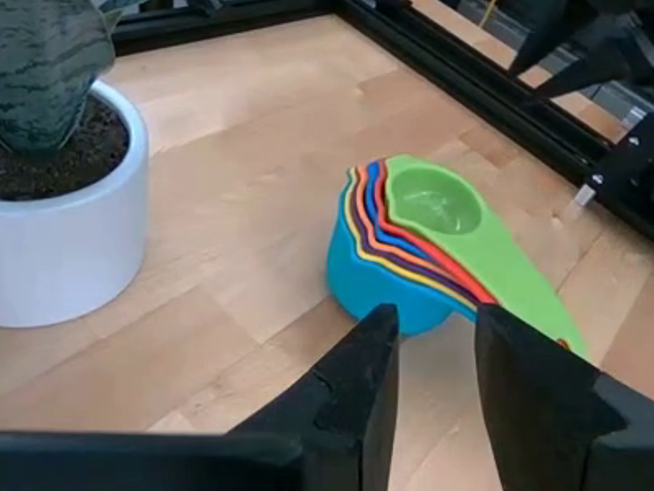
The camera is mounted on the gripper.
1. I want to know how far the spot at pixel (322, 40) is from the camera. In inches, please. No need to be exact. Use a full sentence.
Measured from the camera, the spot at pixel (322, 40) is 20 inches away.
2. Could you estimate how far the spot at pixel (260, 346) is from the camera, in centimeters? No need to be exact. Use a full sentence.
The distance between the lens and the spot at pixel (260, 346) is 27 centimeters.
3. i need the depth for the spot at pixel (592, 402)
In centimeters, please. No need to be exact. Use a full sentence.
From the viewpoint of this photo, the spot at pixel (592, 402) is 6 centimeters away.
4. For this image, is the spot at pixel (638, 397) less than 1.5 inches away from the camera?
no
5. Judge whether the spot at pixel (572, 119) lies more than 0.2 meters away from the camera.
yes
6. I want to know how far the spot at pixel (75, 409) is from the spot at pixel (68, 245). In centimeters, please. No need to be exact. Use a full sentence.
The spot at pixel (68, 245) lies at a distance from the spot at pixel (75, 409) of about 7 centimeters.
